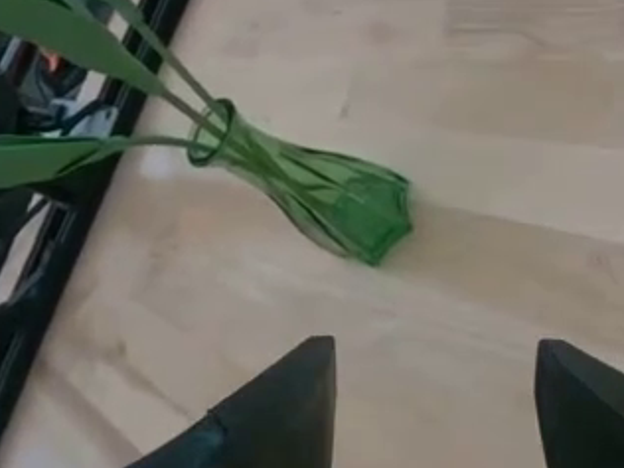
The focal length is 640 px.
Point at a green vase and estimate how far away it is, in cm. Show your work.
Pixel: (340, 196)
Endpoints: (190, 137), (409, 231)
Size in pixels = sqrt((409 - 190)^2 + (231 - 137)^2) = 238 px
True size ≈ 13.4 cm
Distance from the camera = focal length * true size / size in pixels = 640 * 13.4 / 238 = 36.0 cm
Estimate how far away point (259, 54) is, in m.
0.552
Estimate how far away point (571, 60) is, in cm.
34.5
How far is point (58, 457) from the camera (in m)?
0.558
